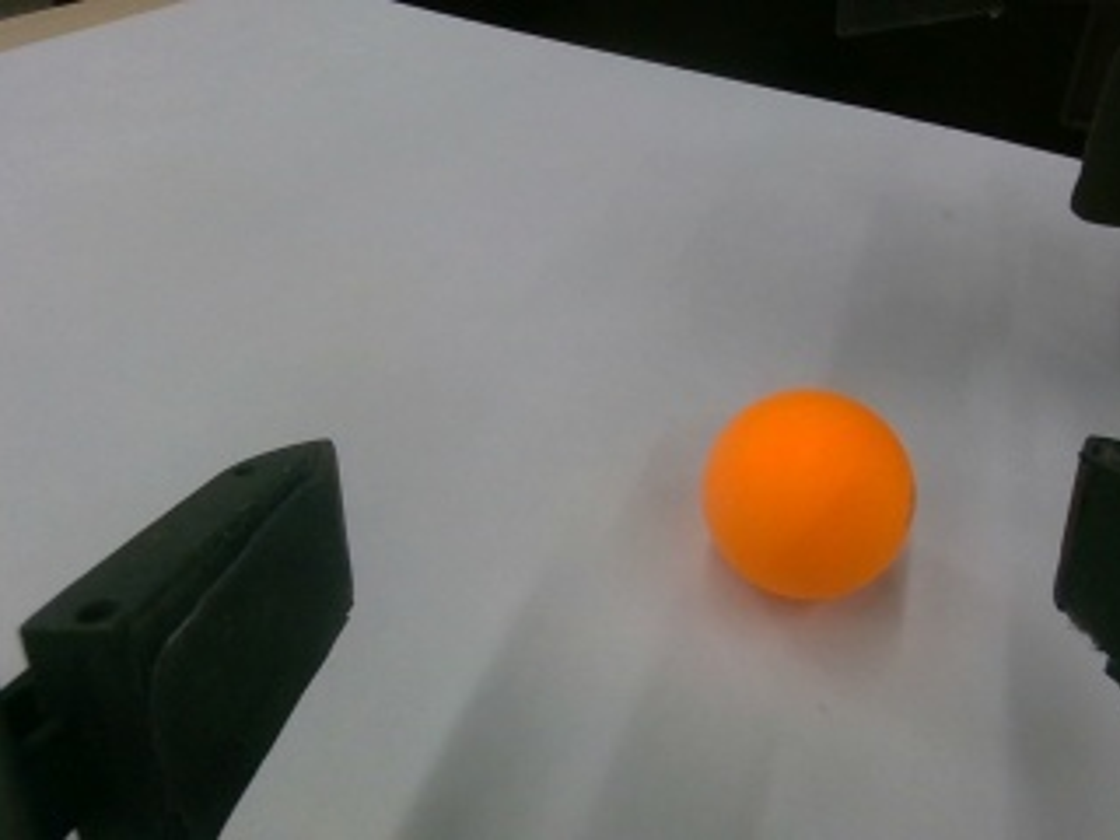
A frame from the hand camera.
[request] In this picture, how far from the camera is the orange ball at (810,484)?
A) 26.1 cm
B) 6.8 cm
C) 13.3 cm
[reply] C) 13.3 cm
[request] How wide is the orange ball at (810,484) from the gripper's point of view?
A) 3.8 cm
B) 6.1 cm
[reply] A) 3.8 cm
